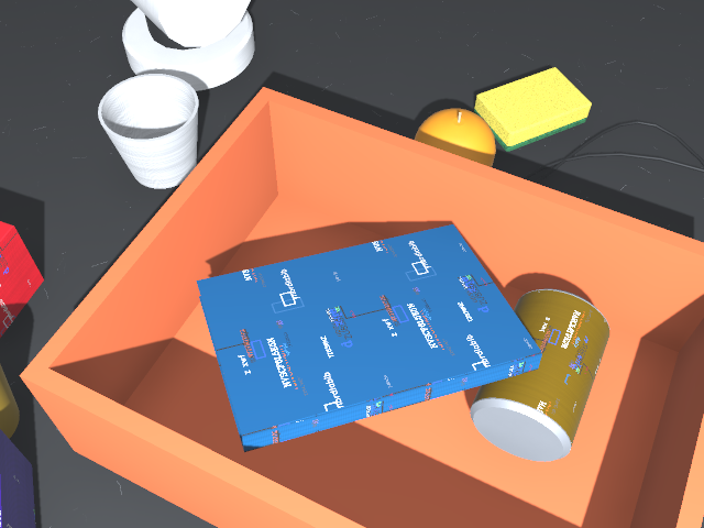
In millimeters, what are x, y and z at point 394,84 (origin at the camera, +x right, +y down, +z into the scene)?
(45, -192, 817)

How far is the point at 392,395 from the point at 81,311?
211 mm

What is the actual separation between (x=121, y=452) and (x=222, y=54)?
1.458ft

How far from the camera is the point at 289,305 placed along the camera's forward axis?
54.6 cm

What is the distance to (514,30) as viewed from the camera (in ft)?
2.864

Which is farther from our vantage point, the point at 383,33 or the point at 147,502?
the point at 383,33

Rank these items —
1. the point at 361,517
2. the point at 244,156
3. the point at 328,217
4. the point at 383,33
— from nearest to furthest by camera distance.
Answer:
the point at 361,517 → the point at 244,156 → the point at 328,217 → the point at 383,33

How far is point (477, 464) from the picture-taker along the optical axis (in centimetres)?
56.6

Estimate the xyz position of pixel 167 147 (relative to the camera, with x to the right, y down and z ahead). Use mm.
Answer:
(-163, -102, 674)

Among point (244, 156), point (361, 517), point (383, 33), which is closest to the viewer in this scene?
point (361, 517)

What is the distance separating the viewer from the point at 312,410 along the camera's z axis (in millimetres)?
480

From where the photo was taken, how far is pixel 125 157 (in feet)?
2.271

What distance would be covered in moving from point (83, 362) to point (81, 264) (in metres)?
0.182

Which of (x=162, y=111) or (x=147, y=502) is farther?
(x=162, y=111)

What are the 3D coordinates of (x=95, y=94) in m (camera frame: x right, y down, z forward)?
(-0.270, -0.179, 0.803)

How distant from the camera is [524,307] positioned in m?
0.578

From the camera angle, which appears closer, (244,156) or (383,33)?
(244,156)

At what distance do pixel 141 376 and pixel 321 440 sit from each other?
0.151 m

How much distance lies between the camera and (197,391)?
1.966 feet

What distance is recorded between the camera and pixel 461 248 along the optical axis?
595 mm

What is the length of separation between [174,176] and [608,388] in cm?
42.6

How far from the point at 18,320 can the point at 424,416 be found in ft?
1.134

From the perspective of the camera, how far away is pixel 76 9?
2.910ft
